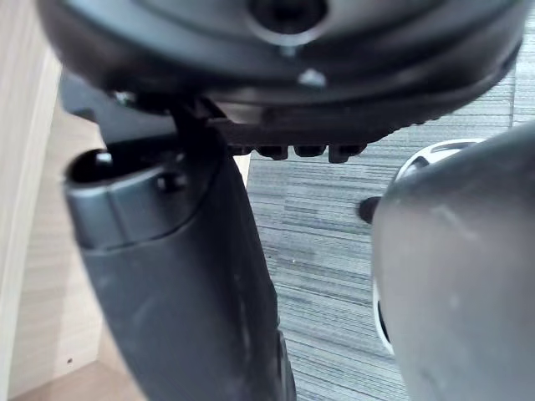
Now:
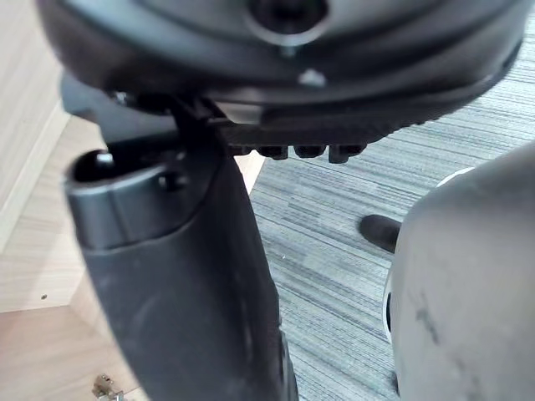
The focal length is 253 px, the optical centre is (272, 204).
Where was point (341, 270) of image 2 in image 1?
[352, 260]
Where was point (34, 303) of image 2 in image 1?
[61, 370]
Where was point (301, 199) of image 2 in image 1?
[295, 199]
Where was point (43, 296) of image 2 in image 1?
[69, 361]
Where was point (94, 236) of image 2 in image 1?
on the gripper
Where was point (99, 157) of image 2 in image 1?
on the gripper
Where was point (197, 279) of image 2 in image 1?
on the gripper
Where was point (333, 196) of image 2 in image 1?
[327, 189]
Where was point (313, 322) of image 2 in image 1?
[338, 316]
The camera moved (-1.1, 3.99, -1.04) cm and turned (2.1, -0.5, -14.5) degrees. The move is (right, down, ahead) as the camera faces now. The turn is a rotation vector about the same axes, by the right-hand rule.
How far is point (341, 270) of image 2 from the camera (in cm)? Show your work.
In image 1: (352, 260)
Lens distortion: small
Corrected for the turn = (352, 260) rotated by (-2.1, 0.5, 14.5) degrees = (337, 289)
Disparity in y = 289 - 270 = 19 px
Pixels from centre = 289 - 204 = 85 px
Depth = (focal length * move down - pixels from centre * move ahead) / disparity = (253 * 3.99 - 85 * (-1.04)) / 19 = (1009.47 - (-88.4)) / 19 = 1097.87 / 19 = 57.8 cm
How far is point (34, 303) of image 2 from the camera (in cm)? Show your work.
In image 1: (61, 370)
Lens distortion: small
Corrected for the turn = (61, 370) rotated by (-2.1, 0.5, 14.5) degrees = (24, 323)
Disparity in y = 323 - 303 = 20 px
Pixels from centre = 323 - 204 = 119 px
Depth = (focal length * move down - pixels from centre * move ahead) / disparity = (253 * 3.99 - 119 * (-1.04)) / 20 = (1009.47 - (-123.76)) / 20 = 1133.23 / 20 = 56.7 cm
